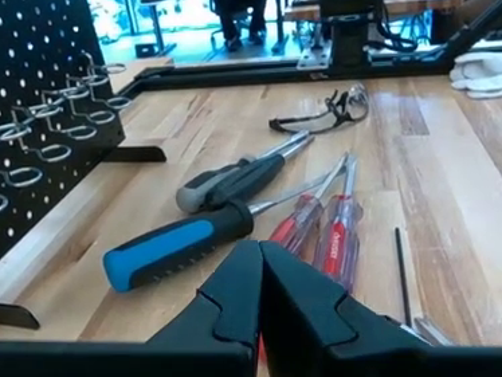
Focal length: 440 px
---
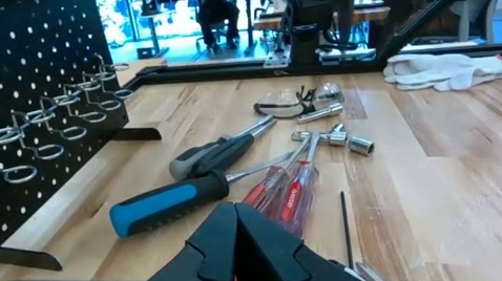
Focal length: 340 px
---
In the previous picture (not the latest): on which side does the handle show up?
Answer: left
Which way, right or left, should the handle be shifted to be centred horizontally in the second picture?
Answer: right
